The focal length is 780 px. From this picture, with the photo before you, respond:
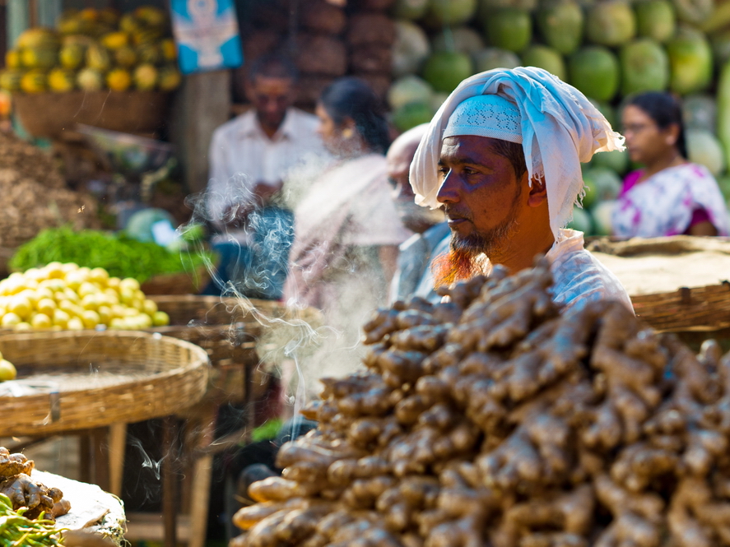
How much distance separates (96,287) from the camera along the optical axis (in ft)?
12.7

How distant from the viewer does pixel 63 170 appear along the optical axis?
5.70 meters

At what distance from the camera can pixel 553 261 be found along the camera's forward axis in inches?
78.8

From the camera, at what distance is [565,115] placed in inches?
80.0

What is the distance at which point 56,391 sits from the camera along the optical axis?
2555mm

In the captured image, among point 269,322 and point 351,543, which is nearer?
point 351,543

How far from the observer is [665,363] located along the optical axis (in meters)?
0.91

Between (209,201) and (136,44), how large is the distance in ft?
4.04

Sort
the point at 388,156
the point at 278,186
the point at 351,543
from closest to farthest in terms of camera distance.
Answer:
the point at 351,543 → the point at 388,156 → the point at 278,186

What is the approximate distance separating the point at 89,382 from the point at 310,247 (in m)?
1.24

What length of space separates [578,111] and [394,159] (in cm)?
123

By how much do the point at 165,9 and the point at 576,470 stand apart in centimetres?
547

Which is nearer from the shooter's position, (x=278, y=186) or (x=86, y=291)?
(x=86, y=291)

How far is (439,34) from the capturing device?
578cm

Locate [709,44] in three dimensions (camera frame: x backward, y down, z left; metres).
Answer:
(-6.05, -1.77, -2.66)

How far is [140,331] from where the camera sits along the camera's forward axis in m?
3.48

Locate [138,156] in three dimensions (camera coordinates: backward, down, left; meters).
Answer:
(-5.39, -0.82, 1.58)

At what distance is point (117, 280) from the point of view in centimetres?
400

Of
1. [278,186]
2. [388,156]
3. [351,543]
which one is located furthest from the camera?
[278,186]

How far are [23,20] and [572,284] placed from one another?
5.53 meters

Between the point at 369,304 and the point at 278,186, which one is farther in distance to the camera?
the point at 278,186

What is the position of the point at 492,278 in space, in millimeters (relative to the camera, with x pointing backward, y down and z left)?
(-1051, 7, -172)

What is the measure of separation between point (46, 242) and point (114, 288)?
0.79 metres
